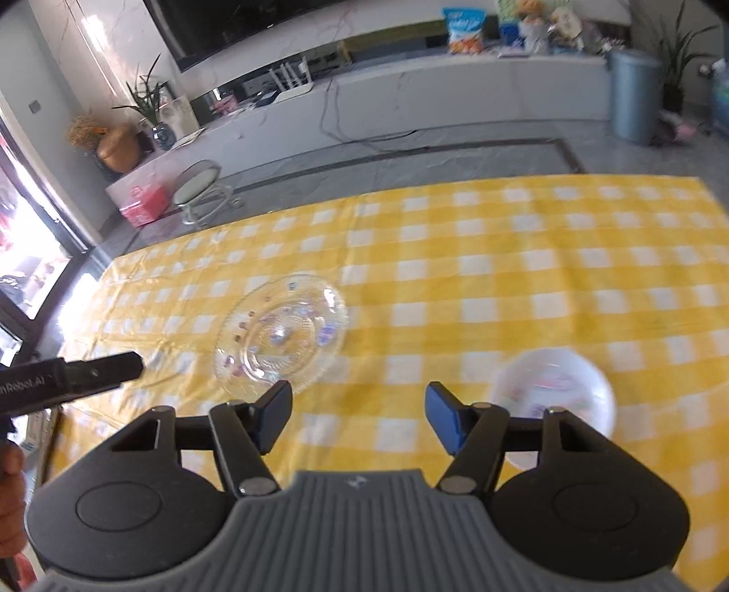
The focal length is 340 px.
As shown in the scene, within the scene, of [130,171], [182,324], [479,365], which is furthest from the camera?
[130,171]

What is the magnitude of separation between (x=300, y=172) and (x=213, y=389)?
4.166 feet

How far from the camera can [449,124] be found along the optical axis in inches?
50.57

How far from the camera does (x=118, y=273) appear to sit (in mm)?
570

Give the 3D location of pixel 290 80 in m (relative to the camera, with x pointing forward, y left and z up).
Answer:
(1.374, 0.340, 1.102)

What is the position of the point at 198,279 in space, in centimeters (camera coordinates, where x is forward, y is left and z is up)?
(43.9, 22.5, 3.9)

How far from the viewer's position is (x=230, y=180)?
1.600 metres

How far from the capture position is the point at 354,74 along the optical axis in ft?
4.146

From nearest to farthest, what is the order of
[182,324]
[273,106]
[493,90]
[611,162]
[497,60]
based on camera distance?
[182,324] < [611,162] < [497,60] < [493,90] < [273,106]

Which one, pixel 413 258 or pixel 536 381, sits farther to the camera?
pixel 413 258

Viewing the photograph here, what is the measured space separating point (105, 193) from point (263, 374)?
262.6 cm

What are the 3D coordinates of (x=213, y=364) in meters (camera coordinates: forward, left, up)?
(0.331, 0.153, -0.059)

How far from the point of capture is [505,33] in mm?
1034

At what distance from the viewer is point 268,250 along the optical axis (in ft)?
1.388

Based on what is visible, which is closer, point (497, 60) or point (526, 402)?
point (526, 402)

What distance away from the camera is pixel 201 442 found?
80 millimetres

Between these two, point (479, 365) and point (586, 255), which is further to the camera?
point (586, 255)

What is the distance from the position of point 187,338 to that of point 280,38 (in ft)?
5.243

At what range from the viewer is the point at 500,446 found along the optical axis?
0.230ft

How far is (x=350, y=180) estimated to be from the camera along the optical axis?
124.2 centimetres

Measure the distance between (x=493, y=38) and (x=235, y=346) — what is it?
163.4 centimetres

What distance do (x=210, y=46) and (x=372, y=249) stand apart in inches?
65.64

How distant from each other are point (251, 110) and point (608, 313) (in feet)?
5.600
